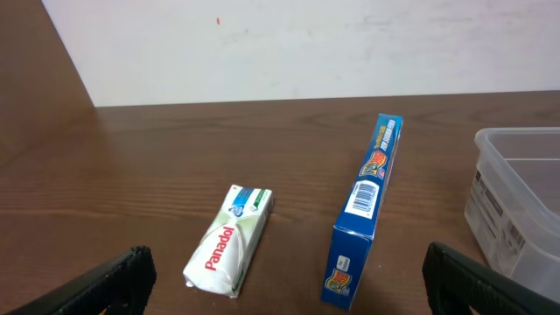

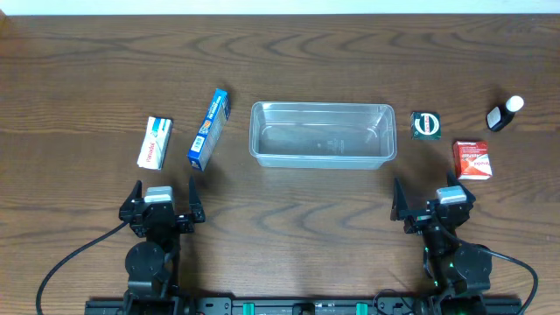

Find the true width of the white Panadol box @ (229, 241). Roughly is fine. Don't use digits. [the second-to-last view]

five centimetres

